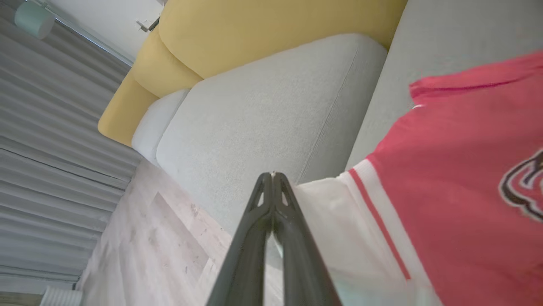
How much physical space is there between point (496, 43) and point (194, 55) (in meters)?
1.16

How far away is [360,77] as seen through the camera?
1.473 feet

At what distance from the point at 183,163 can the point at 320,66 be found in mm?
575

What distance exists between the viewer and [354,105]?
1.433ft

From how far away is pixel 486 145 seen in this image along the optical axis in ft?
0.60

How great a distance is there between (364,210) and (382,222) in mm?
20

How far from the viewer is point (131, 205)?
229.1cm

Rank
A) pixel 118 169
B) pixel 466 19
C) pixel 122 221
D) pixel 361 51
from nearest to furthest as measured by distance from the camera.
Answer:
pixel 466 19 → pixel 361 51 → pixel 122 221 → pixel 118 169

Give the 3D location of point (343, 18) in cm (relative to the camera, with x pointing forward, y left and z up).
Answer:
(52.1, -18.2, 36.9)

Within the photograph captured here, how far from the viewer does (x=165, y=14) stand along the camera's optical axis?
38.23 inches

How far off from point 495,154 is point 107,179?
11.502 feet

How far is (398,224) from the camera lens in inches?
7.59

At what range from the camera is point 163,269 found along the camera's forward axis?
48.88 inches

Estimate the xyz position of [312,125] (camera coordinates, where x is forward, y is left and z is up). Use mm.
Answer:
(430, -84, 77)

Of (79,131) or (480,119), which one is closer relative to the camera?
(480,119)

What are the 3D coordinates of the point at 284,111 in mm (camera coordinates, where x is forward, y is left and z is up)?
(480, -29, 117)

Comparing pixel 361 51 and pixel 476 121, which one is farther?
pixel 361 51

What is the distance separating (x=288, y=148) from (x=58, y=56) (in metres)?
3.34

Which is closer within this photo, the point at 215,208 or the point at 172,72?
the point at 215,208

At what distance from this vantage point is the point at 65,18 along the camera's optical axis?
212.5 cm

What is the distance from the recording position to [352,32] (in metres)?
0.54

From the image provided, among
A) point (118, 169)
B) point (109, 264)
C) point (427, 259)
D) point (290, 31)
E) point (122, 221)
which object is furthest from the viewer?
point (118, 169)

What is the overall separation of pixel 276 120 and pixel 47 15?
3.09 meters
